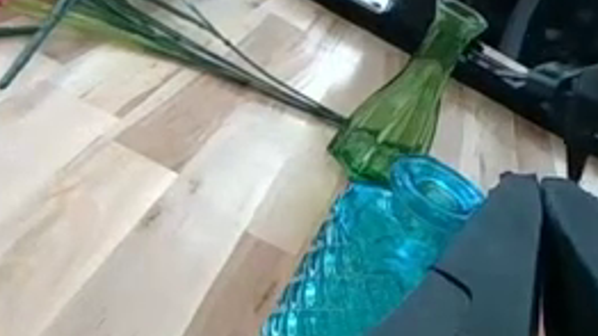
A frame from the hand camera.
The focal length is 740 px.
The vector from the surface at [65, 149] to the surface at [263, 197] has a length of 10.3 cm.
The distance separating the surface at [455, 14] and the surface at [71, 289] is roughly 26.8 cm.
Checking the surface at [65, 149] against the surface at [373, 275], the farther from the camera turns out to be the surface at [65, 149].
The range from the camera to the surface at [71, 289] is 32.8 cm.
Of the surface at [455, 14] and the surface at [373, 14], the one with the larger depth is the surface at [373, 14].
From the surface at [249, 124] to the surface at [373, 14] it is 29.5 cm.
